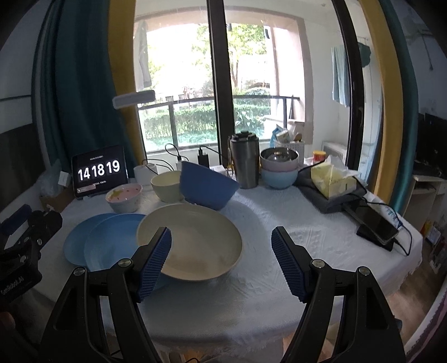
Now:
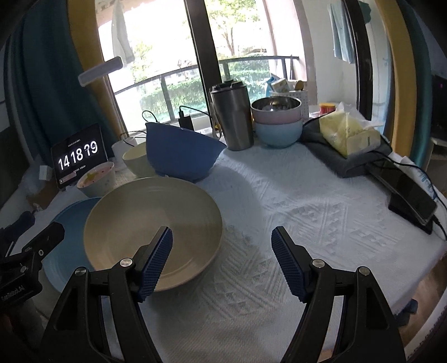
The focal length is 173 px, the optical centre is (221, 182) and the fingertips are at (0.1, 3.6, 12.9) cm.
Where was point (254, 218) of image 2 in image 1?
[260, 239]
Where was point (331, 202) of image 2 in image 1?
[314, 230]
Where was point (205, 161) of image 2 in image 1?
[224, 196]
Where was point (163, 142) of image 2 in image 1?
[194, 178]
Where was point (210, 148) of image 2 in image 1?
[229, 186]
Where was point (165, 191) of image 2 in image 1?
[196, 215]
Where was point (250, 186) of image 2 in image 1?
[257, 216]
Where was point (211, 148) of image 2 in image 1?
[230, 187]
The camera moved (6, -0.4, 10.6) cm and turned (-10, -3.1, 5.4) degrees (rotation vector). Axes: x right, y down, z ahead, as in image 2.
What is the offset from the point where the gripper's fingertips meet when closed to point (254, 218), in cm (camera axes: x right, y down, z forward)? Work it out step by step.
In image 1: (260, 239)
Lens distortion: too large to triangulate
Depth ≈ 22.9 cm
Right of the camera ≈ 4.5 cm
Down from the camera ≈ 4.9 cm
From the fingertips = (right, down, depth) − fingertips = (4.5, 4.9, 22.9) − (0.1, 3.6, 12.9) = (4.4, 1.3, 10.0) cm
Between the fingers? no
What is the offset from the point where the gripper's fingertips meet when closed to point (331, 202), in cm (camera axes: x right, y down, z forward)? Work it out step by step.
In image 1: (314, 230)
Lens distortion: too large to triangulate
Depth ≈ 21.1 cm
Right of the camera ≈ 16.0 cm
Down from the camera ≈ 2.9 cm
From the fingertips = (right, down, depth) − fingertips = (16.0, 2.9, 21.1) − (0.1, 3.6, 12.9) = (15.9, -0.7, 8.2) cm
Between the fingers? no
